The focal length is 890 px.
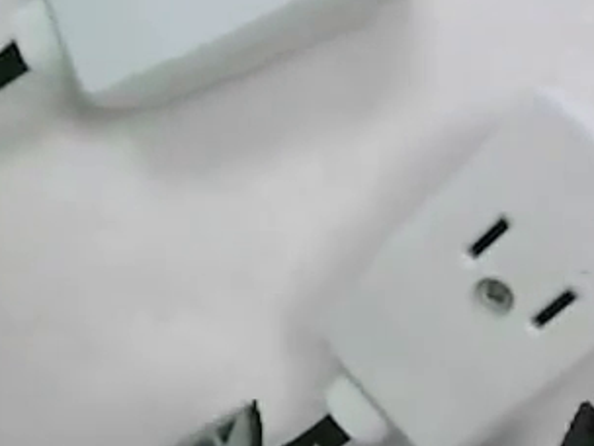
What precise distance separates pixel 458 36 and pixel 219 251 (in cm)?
4.5

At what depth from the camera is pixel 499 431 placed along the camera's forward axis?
0.406ft

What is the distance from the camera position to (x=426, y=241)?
11.6 cm

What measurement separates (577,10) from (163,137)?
58 mm

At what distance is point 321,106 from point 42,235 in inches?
1.91

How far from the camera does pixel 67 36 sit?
0.121 meters

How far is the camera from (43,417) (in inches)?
5.55

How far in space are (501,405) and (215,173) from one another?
51 millimetres

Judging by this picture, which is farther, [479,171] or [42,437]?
[42,437]

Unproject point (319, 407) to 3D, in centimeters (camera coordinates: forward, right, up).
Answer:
(12.9, 0.3, -2.7)

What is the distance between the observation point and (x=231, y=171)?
126mm

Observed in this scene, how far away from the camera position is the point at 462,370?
0.118m

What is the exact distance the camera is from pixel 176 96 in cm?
12.7

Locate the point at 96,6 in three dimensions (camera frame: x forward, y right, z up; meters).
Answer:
(0.120, -0.027, 0.029)

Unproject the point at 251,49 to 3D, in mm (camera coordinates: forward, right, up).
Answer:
(117, -6, 23)

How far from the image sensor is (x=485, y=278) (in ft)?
0.377

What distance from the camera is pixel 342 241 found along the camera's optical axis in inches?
4.89

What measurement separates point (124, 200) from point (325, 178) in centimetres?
3.1

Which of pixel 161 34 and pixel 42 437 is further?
pixel 42 437
